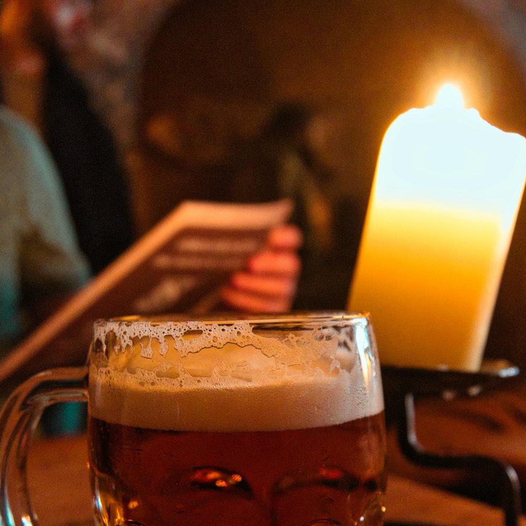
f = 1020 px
(1) How far is the black metal candle holder seen at (475,464) from me, looking through this camera? Tell me briefly.
Solution: 475 millimeters.
(2) How far is the amber beer seen at (237,499) from me, looking through this camera? Tell me briefly.
Solution: 331 millimeters.
(3) How far is the lit candle seen at (438,233) from me, looking through this camera? Tell me briefly.
Solution: 427 millimeters.
(4) How far is the spot at (418,223) from me, looking through this camera? Tell me briefly.
Solution: 427 millimeters.
(5) How far is the spot at (457,271) from me, looking through this camera? Tell me briefly.
Solution: 430 millimeters.
(6) How far is the spot at (344,471) from me, looking through this camera? Tell me briefly.
Solution: 340 millimeters.
(7) Can you estimate how far the amber beer seen at (237,499) is from the spot at (344,471)? Answer in a sentence.
Solution: That's roughly 37 millimeters.
(8) Tell me how far into the scene the spot at (104,423) sits, measured from the camera. Answer in a sentence.
Solution: It's 346 millimeters away.
